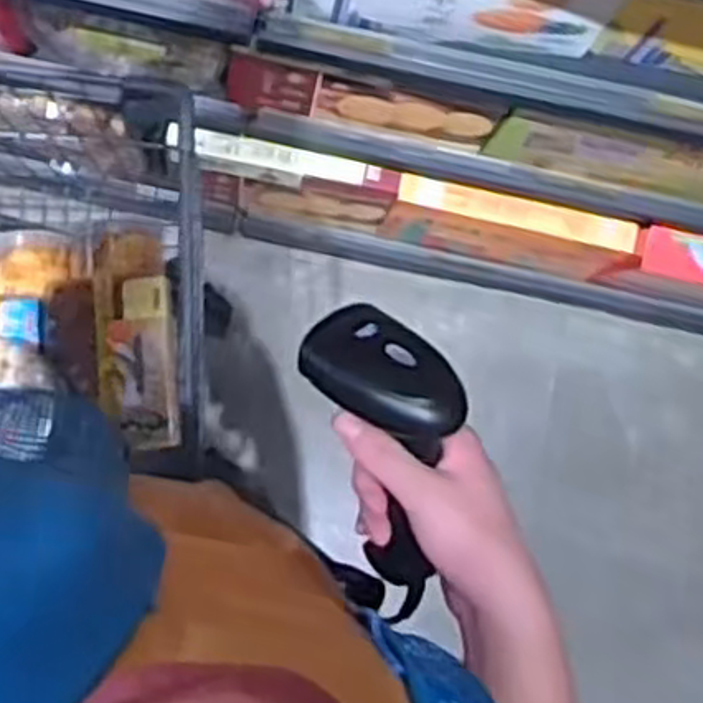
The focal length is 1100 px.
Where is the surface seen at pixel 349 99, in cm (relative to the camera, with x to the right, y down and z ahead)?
(-0.2, -28.4, 122.7)

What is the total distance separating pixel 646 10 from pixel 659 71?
0.313 feet

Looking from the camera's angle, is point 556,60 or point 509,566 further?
point 556,60

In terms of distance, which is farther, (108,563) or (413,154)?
(413,154)

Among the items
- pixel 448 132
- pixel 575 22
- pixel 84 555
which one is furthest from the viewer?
pixel 448 132

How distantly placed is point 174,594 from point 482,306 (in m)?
1.369

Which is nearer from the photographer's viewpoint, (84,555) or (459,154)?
(84,555)

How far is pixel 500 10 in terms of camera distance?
3.180 feet

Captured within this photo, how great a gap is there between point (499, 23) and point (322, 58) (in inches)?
7.99

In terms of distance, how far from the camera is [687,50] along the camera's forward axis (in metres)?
1.035

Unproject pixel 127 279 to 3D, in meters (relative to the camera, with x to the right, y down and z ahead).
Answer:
(-0.223, -0.071, 1.084)

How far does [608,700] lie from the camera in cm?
182.6

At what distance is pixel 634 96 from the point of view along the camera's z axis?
3.662ft

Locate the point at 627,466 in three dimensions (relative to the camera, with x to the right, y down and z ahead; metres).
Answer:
(0.421, 0.172, 1.764)

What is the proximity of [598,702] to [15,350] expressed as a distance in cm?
120.3

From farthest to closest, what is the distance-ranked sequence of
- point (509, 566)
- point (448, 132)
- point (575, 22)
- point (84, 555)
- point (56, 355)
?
point (448, 132) → point (56, 355) → point (575, 22) → point (509, 566) → point (84, 555)

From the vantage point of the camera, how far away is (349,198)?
1487mm

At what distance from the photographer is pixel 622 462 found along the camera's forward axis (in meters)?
1.765

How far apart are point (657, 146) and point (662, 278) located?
280 mm

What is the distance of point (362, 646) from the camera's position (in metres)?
0.441

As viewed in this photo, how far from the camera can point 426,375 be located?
59.8 cm

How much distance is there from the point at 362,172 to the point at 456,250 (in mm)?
204

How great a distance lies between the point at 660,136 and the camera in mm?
1198
